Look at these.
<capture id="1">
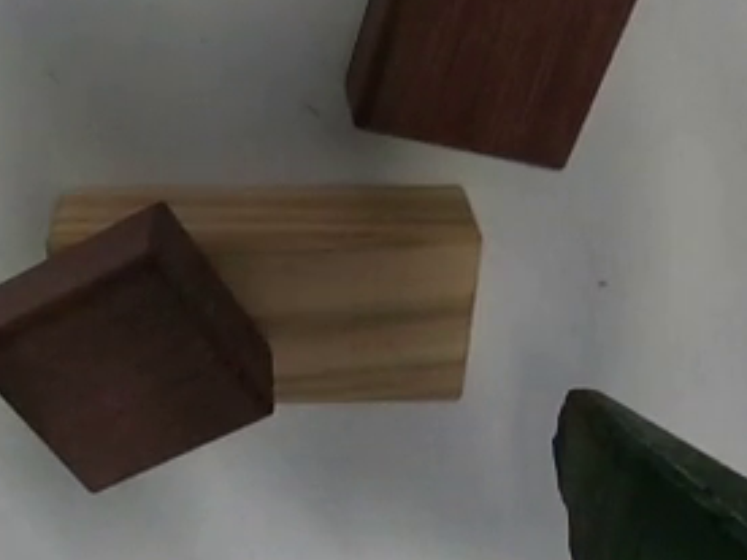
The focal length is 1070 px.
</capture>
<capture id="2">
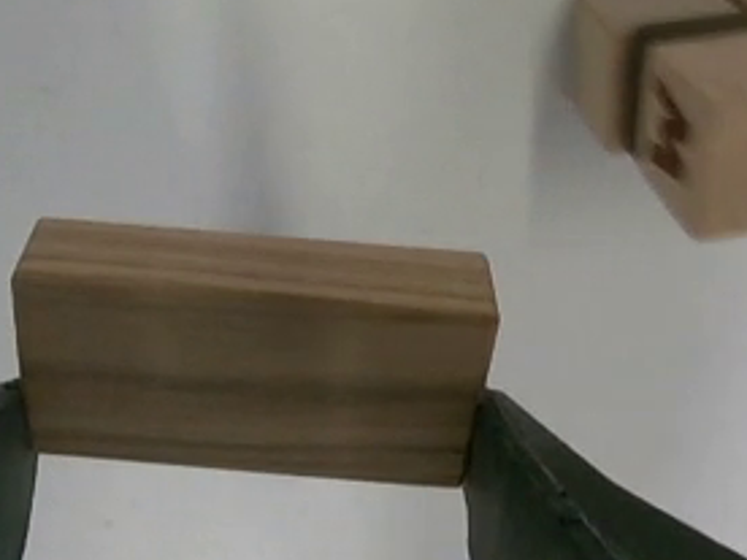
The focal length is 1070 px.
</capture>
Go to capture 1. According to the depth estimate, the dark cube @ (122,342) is 5 in from the camera.
